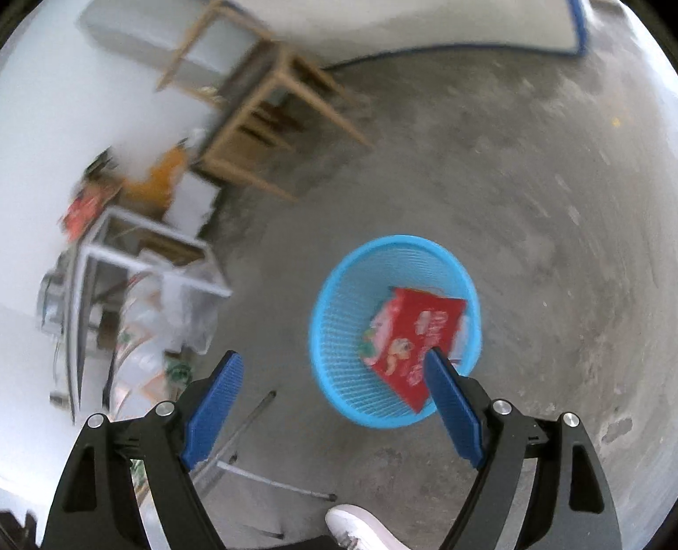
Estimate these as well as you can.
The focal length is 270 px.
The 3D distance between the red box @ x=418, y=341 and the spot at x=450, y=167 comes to 418 mm.
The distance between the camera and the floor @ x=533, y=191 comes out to 397 mm.
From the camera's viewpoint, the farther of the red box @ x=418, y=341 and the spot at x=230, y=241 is the spot at x=230, y=241.
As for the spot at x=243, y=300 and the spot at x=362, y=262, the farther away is the spot at x=243, y=300.
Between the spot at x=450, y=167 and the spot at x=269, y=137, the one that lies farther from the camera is the spot at x=269, y=137.
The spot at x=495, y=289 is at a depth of 411 mm.
